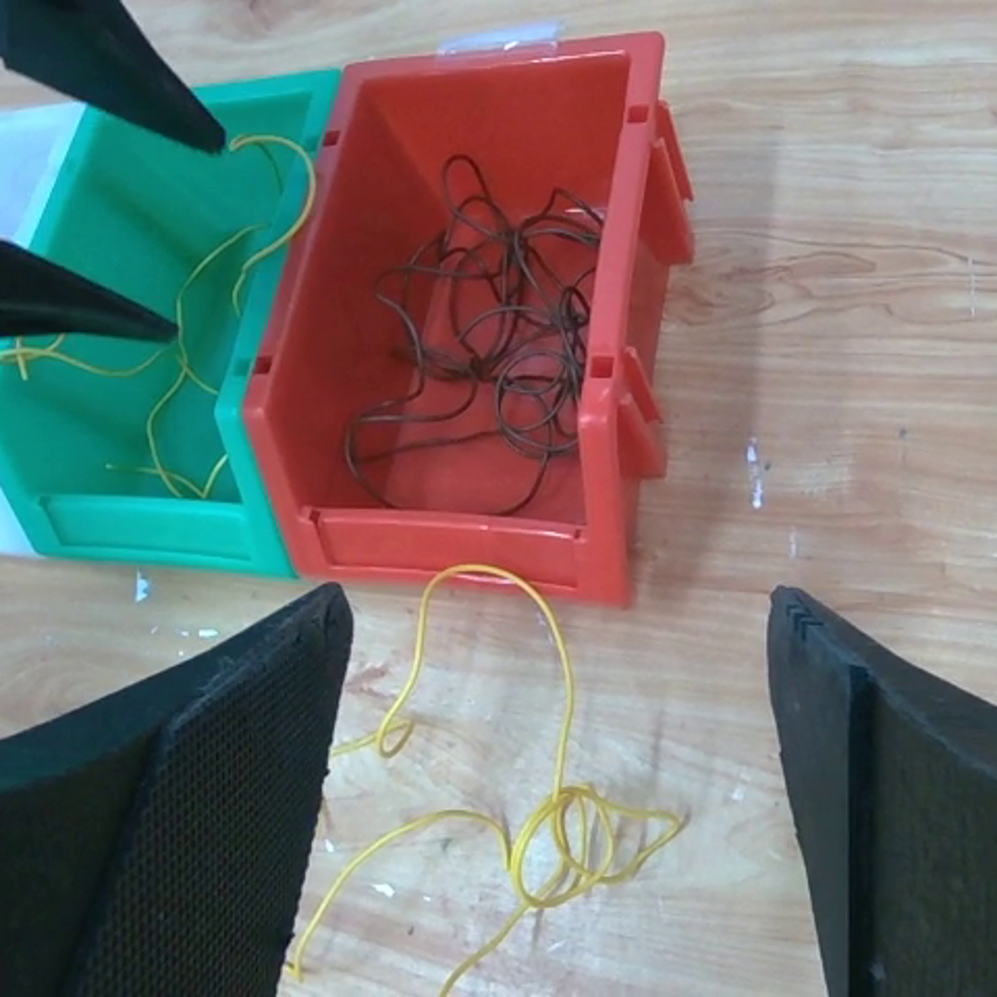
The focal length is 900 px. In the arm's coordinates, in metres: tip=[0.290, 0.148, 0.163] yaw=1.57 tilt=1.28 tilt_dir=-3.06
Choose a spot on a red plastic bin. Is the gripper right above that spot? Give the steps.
Red plastic bin: at (557, 119)
Spot straight below the gripper: (711, 735)
Error right in the image ≈ -0.033 m
Error up in the image ≈ 0.206 m
Image right, in the arm's axes = (cos(yaw), sin(yaw)) = (cos(1.57), sin(1.57)) = (0.001, 1.000)
Image up, in the arm's axes = (-sin(yaw), cos(yaw)) = (-1.000, 0.001)
Move = error right * image right + error up * image up = -0.033 * (0.001, 1.000) + 0.206 * (-1.000, 0.001) = (-0.206, -0.033) m
Target = tip + move = (0.290, 0.148) + (-0.206, -0.033) = (0.084, 0.115) m
Length of the move = sqrt((-0.206)^2 + (-0.033)^2) = 0.209 m
Lined up (within 0.02 m)? 0.209 >= 0.02, so no
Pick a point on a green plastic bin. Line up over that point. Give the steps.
Green plastic bin: at (148, 202)
Spot straight below the gripper: (711, 735)
Error right in the image ≈ -0.219 m
Error up in the image ≈ 0.221 m
Image right, in the arm's axes = (cos(yaw), sin(yaw)) = (cos(1.57), sin(1.57)) = (0.001, 1.000)
Image up, in the arm's axes = (-sin(yaw), cos(yaw)) = (-1.000, 0.001)
Move = error right * image right + error up * image up = -0.219 * (0.001, 1.000) + 0.221 * (-1.000, 0.001) = (-0.221, -0.219) m
Target = tip + move = (0.290, 0.148) + (-0.221, -0.219) = (0.069, -0.071) m
Length of the move = sqrt((-0.221)^2 + (-0.219)^2) = 0.311 m
Lined up before moving (within 0.02 m)? 0.311 >= 0.02, so no
